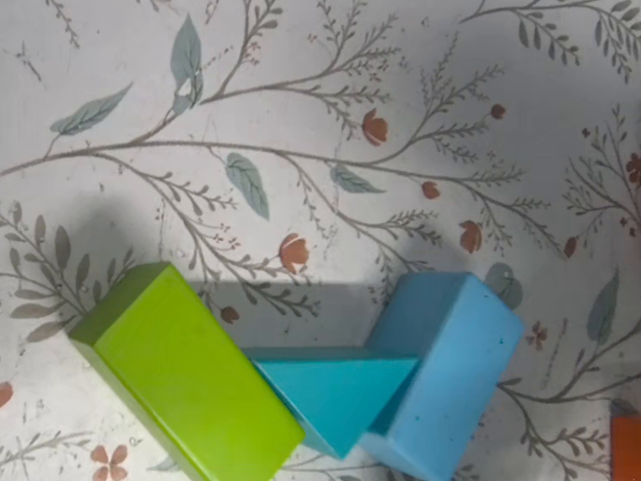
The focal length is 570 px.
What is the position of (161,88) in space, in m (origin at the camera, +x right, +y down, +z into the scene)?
(-0.048, -0.044, 0.170)

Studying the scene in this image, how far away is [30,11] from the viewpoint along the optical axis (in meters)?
0.147

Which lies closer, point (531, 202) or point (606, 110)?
point (531, 202)

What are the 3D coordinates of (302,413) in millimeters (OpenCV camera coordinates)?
(-6, 45, 161)

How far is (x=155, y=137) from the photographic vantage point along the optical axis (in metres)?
0.168

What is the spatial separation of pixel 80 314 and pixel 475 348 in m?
0.121

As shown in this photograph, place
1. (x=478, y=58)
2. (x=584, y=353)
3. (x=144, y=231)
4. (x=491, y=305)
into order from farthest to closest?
(x=584, y=353) → (x=478, y=58) → (x=491, y=305) → (x=144, y=231)

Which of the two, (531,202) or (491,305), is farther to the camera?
(531,202)

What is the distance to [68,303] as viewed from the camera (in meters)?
0.148

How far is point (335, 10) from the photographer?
0.211 metres

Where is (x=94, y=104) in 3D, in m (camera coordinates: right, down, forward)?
(-0.065, -0.038, 0.157)

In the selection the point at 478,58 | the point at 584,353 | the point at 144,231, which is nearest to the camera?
the point at 144,231

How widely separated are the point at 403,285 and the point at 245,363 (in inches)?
3.20

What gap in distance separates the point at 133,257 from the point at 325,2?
0.349 feet

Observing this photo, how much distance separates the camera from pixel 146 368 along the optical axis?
5.29 inches

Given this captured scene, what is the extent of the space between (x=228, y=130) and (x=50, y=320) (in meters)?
0.079

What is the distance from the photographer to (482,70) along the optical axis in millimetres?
250

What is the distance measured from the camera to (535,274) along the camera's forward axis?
0.261 m

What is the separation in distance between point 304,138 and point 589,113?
138mm

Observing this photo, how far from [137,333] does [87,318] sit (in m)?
0.025

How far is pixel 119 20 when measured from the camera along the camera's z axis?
6.43 inches

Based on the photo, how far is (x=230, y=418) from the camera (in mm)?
147
